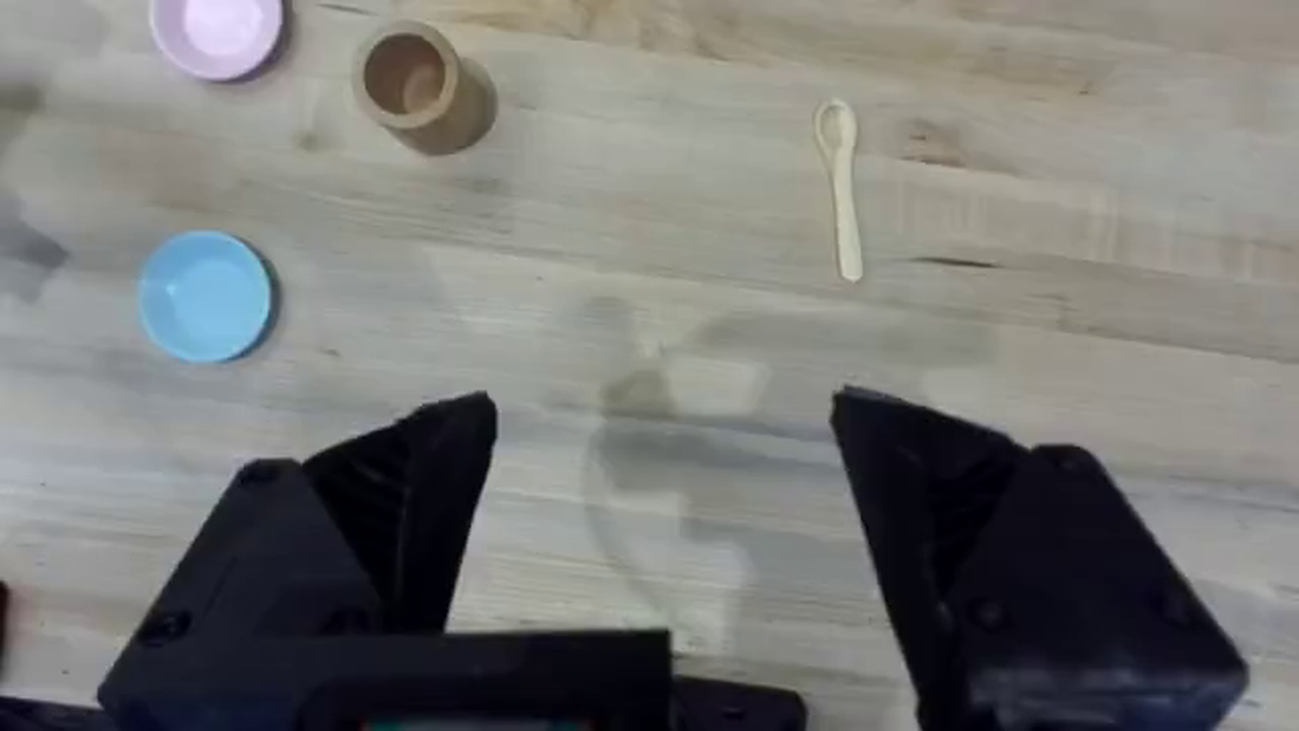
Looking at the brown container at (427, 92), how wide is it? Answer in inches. 2.1 inches
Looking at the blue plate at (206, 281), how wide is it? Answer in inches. 3.1 inches
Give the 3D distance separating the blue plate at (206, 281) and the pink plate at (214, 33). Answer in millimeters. 150 millimeters
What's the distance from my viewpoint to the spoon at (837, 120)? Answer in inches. 18.1 inches
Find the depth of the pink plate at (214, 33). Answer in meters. 0.449 meters
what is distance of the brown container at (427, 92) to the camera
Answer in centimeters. 43.8 centimeters
